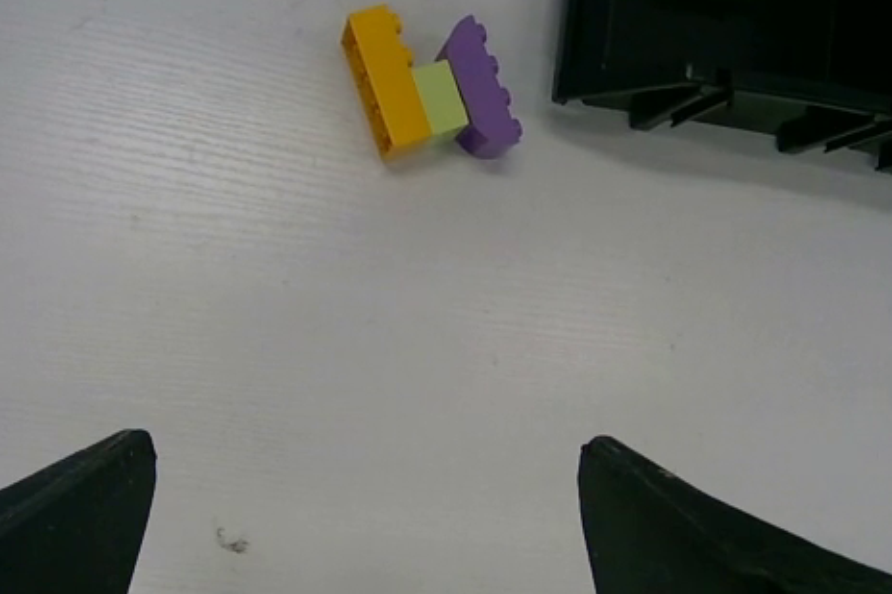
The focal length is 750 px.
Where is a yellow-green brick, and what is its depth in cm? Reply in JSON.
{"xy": [437, 81], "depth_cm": 34.6}
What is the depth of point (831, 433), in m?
0.42
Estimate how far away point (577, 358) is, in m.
0.39
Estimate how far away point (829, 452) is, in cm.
42.2
